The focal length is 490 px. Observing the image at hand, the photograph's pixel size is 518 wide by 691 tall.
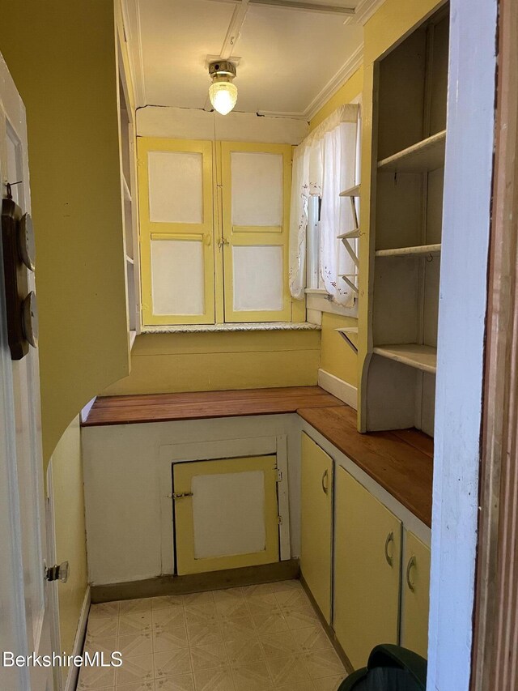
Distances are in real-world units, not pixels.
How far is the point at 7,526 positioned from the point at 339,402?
2064 mm

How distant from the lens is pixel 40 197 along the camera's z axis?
1.42 meters

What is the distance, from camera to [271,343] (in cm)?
297

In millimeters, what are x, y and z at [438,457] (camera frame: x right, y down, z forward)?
(192, 120, 528)

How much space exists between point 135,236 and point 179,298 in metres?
0.53

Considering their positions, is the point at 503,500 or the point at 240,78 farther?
the point at 240,78

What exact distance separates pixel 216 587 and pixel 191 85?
8.46 feet

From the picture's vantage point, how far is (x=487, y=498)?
45 cm

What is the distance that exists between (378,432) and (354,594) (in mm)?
621

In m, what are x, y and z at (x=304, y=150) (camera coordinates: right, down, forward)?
(0.26, -1.10, 2.78)

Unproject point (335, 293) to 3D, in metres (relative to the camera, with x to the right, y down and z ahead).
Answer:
(0.37, -0.25, 2.37)

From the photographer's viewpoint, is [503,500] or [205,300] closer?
[503,500]

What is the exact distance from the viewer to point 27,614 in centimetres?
84

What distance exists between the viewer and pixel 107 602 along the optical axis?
7.95 ft

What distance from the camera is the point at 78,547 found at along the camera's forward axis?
2.17m

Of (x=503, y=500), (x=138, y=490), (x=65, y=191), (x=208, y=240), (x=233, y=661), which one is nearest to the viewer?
(x=503, y=500)

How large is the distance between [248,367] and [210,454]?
0.67 metres

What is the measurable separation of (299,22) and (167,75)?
2.59 ft

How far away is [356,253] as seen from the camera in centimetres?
226

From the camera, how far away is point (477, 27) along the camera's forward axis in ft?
1.45

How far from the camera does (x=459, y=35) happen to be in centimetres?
47

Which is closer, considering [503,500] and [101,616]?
[503,500]

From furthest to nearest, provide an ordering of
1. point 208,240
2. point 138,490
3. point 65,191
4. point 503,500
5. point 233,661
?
point 208,240 → point 138,490 → point 233,661 → point 65,191 → point 503,500
